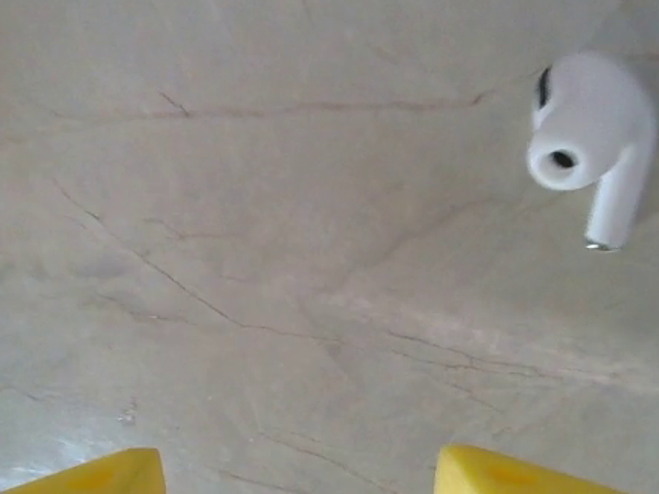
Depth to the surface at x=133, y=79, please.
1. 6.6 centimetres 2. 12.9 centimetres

2

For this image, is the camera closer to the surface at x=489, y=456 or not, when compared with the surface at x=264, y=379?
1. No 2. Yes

2

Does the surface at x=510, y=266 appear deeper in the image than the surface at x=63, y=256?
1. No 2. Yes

1

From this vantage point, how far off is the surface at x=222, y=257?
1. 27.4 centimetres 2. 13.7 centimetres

2

